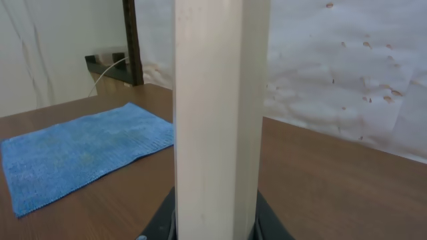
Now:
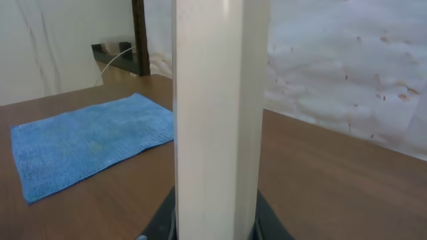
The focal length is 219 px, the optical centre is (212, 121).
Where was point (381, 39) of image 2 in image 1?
[364, 43]
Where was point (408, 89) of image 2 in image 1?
[392, 91]
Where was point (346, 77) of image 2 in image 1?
[333, 81]
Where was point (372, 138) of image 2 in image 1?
[361, 140]
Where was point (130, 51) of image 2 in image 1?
[123, 61]
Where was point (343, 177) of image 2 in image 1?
[333, 178]
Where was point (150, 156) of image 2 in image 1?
[143, 165]
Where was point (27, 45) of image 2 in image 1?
[20, 58]
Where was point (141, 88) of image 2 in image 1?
[135, 97]
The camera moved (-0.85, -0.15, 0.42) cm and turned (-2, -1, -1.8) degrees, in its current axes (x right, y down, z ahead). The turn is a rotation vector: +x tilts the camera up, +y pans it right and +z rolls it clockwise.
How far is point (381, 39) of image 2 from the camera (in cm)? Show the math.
Match in image 1: (364, 43)
Lens distortion: small
With the camera's turn undone = (364, 43) rotated by (2, 1, 1.8) degrees = (374, 38)
Parallax in x = 374 - 381 = -7 px, too small to triangulate
Estimated depth: about 35.6 cm
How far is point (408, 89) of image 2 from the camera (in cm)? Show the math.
Match in image 1: (392, 91)
Lens distortion: small
With the camera's turn undone = (392, 91) rotated by (2, 1, 1.8) degrees = (400, 89)
Parallax in x = 400 - 408 = -8 px, too small to triangulate
Estimated depth: about 35.0 cm
